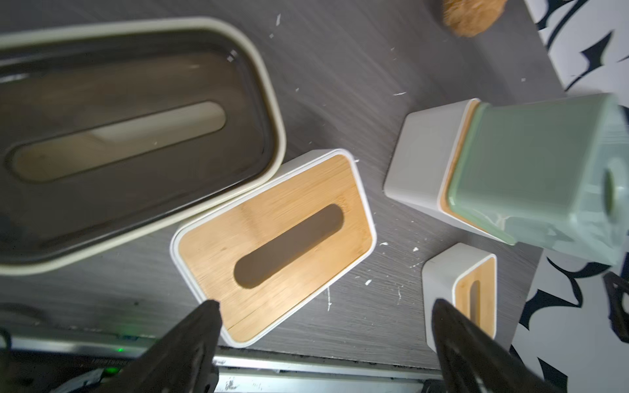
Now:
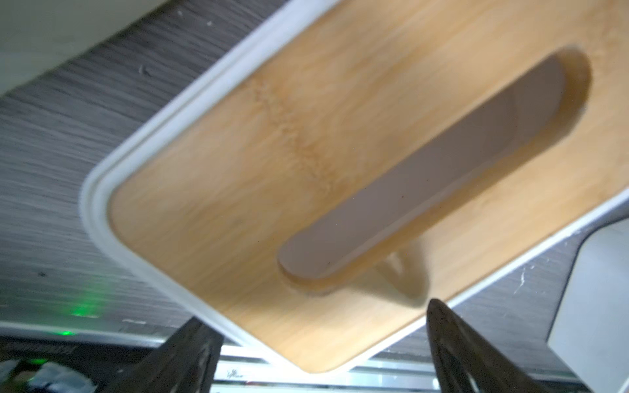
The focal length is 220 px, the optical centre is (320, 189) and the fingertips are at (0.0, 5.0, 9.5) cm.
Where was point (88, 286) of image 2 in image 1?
[159, 311]
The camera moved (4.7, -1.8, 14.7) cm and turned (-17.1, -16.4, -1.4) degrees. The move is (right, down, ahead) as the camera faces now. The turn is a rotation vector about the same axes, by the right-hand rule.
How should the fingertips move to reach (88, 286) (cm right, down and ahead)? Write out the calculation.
Match in image 1: (159, 311)
Lens distortion: small
Corrected for the turn = (159, 311) rotated by (17.1, 16.4, 1.4) degrees = (249, 223)
Disparity in x = 249 − 88 = 161 px
Pixels from centre = 249 − 320 = -71 px
Depth = (focal length × move right − pixels from centre × move ahead) ÷ disparity = (220 × 4.7 − (-71) × 14.7) ÷ 161 = (1034 − (-1043.7)) ÷ 161 = 2077.7 ÷ 161 = 12.9 cm
Right of the camera ≈ -13.7 cm
Down from the camera ≈ 5.3 cm
From the fingertips = (right, down, depth) − fingertips = (-13.7, 5.3, 12.9) − (0.0, 5.0, 9.5) = (-13.7, 0.3, 3.4) cm
Is that point where the fingertips would close? no
